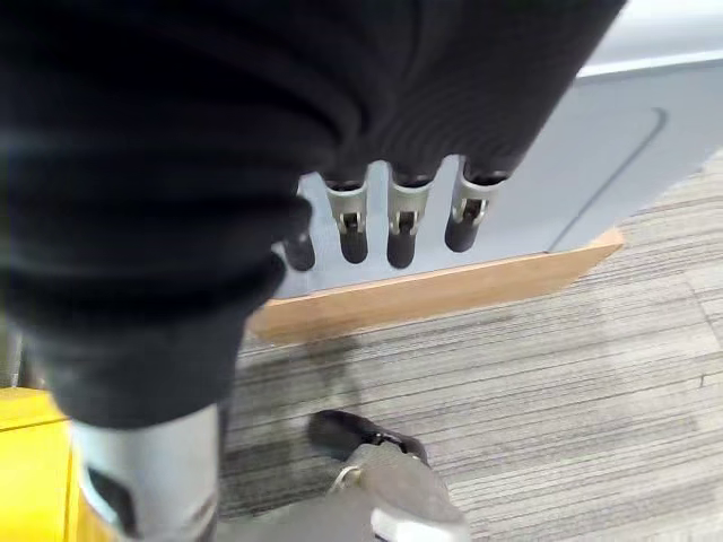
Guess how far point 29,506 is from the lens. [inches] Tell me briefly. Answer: Point 29,506 is at a depth of 14.0 in.
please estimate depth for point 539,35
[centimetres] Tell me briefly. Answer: Looking through the camera, point 539,35 is about 6.2 cm away.
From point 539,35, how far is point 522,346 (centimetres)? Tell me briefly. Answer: Going straight from point 539,35 to point 522,346 covers 60.2 cm.
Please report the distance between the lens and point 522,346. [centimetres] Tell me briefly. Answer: The distance from the camera to point 522,346 is 58.7 cm.
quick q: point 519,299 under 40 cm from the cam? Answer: no
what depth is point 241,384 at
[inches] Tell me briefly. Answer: Point 241,384 has a depth from the camera of 23.1 in.
